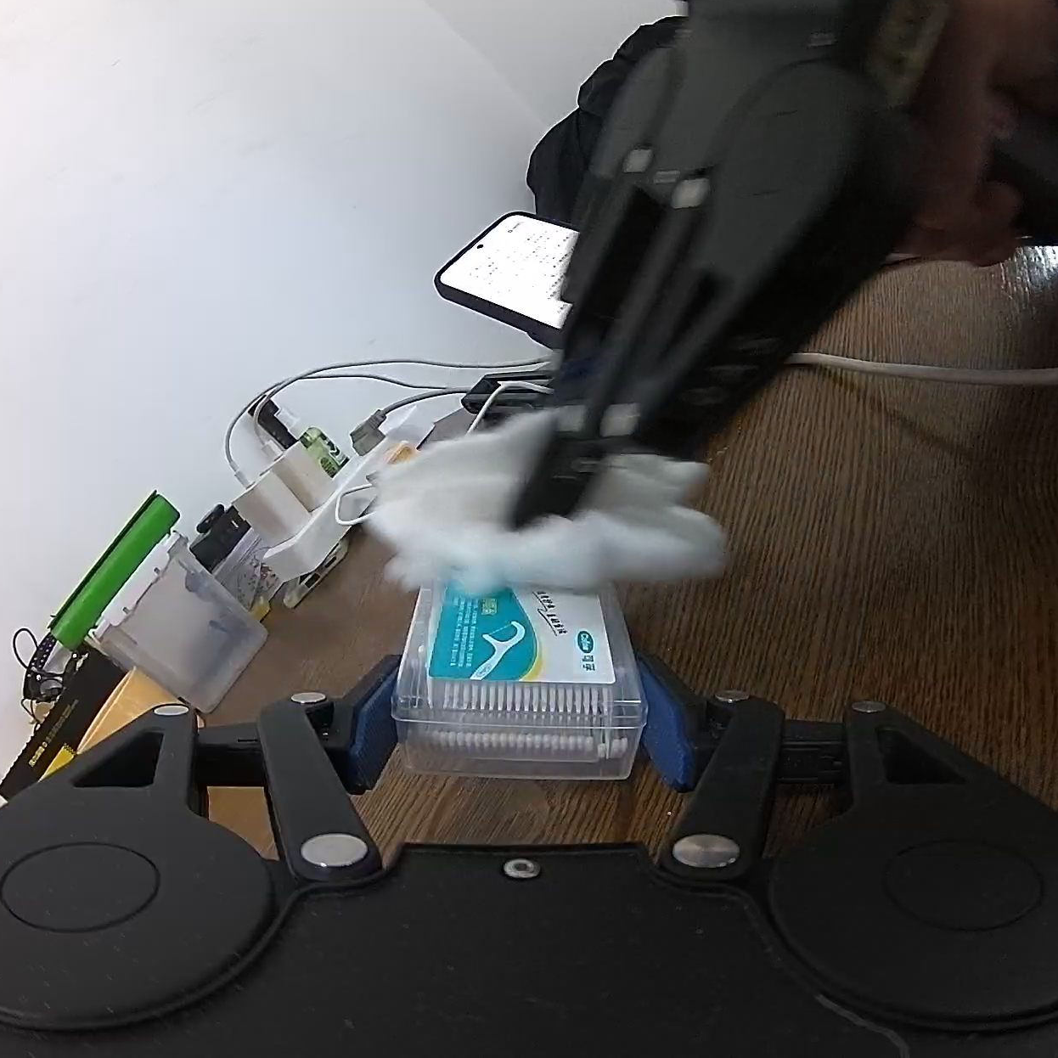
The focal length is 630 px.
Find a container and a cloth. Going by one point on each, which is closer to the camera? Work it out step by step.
Container: pixel (512, 683), depth ≈ 12.3 cm
Cloth: pixel (446, 503), depth ≈ 17.1 cm
Compare the depths: 12.3 < 17.1
Closer: container
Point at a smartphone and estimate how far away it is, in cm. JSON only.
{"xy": [507, 273], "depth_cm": 31.0}
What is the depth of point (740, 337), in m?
0.09
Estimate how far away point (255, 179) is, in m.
0.70
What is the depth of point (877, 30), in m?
0.06
